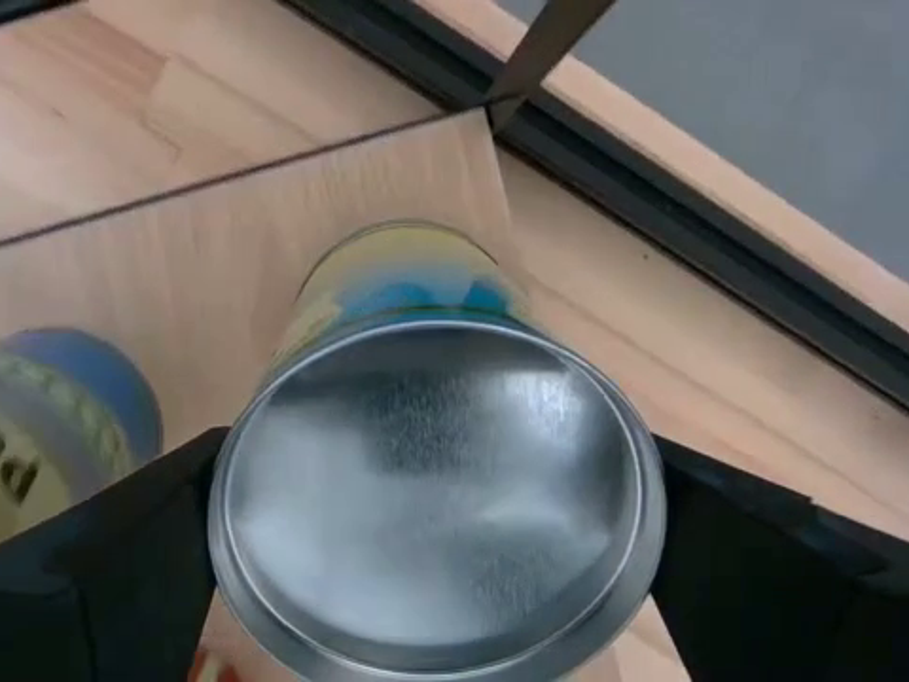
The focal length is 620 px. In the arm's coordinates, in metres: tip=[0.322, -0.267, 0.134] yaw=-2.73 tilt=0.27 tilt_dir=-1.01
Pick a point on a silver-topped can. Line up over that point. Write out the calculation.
Silver-topped can: at (434, 497)
Where the gripper would land: (432, 451)
Error right in the picture: about 0.000 m
Error up in the picture: about -0.003 m
Picture right, in the arm's axes = (cos(yaw), sin(yaw)) = (cos(-2.73), sin(-2.73)) = (-0.916, -0.400)
Picture up, in the arm's axes = (-sin(yaw), cos(yaw)) = (0.400, -0.916)
Move = error right * picture right + error up * picture up = 0.000 * (-0.916, -0.400) + (-0.003) * (0.400, -0.916) = (-0.001, 0.003) m
Target = tip + move = (0.322, -0.267) + (-0.001, 0.003) = (0.321, -0.264) m
Distance to move = sqrt((-0.001)^2 + 0.003^2) = 0.003 m
Already lined up (within 0.02 m)? 0.003 < 0.02, so yes
